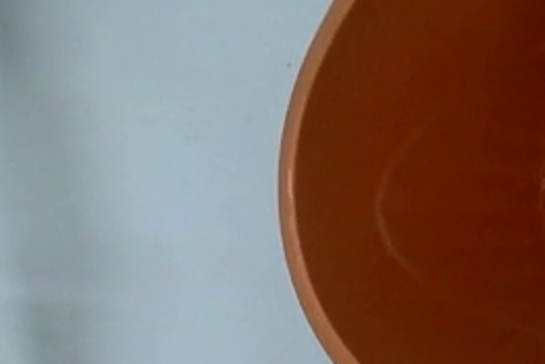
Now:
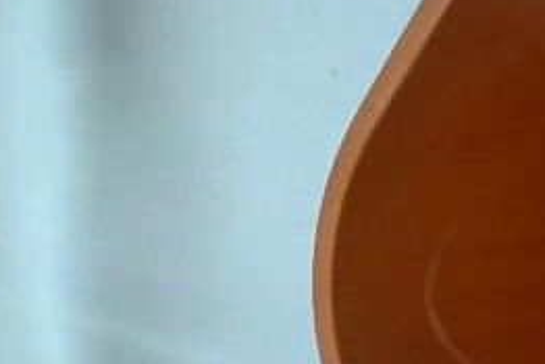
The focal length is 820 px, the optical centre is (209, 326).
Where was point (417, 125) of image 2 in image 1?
[366, 46]
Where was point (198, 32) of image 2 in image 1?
[161, 34]
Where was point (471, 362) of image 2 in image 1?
[417, 274]
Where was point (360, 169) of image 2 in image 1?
[319, 83]
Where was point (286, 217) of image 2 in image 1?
[244, 200]
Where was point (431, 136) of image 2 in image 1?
[379, 59]
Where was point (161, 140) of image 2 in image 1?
[125, 138]
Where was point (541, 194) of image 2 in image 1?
[475, 132]
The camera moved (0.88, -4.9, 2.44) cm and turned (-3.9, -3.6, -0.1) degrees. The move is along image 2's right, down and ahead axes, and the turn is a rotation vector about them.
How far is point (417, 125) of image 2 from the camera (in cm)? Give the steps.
Same point in image 1: (366, 46)
Lens distortion: small
Corrected for the turn = (366, 46) rotated by (3.9, 3.6, 0.1) degrees = (426, -22)
Shift in y = -22 - 125 = -147 px
Pixels from centre = -22 - 326 = -348 px
Depth = (focal length * move down - pixels from centre * move ahead) / shift = (820 * (-4.9) - (-348) * 2.44) / (-147) = (-4018 - (-849.12)) / (-147) = -3168.88 / (-147) = 21.6 cm
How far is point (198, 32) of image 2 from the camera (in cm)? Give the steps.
Same point in image 1: (161, 34)
Lens distortion: small
Corrected for the turn = (161, 34) rotated by (3.9, 3.6, 0.1) degrees = (213, -30)
Shift in y = -30 - 32 = -62 px
Pixels from centre = -30 - 326 = -356 px
Depth = (focal length * move down - pixels from centre * move ahead) / shift = (820 * (-4.9) - (-356) * 2.44) / (-62) = (-4018 - (-868.64)) / (-62) = -3149.36 / (-62) = 50.8 cm
